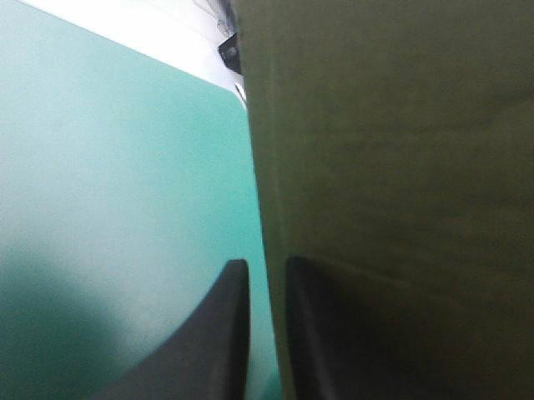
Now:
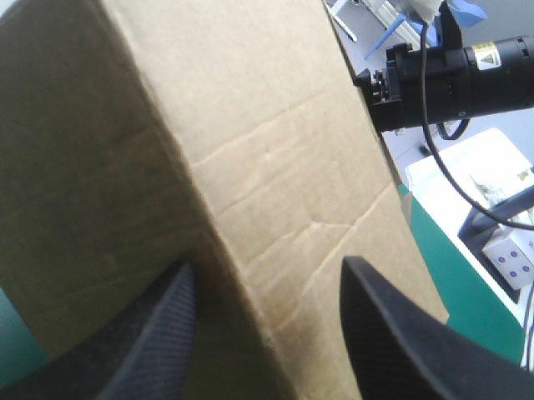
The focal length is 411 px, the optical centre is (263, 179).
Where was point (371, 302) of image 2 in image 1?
on the gripper
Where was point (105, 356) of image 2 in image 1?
on the gripper
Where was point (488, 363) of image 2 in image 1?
on the gripper
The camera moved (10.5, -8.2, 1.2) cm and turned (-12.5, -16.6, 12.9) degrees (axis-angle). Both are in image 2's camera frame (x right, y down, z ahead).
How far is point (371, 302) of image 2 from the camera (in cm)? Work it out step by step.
In image 1: it moves with the camera, so can't triangulate
Depth ≈ 9.1 cm
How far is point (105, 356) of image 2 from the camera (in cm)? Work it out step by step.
In image 1: it moves with the camera, so can't triangulate
Depth ≈ 7.2 cm
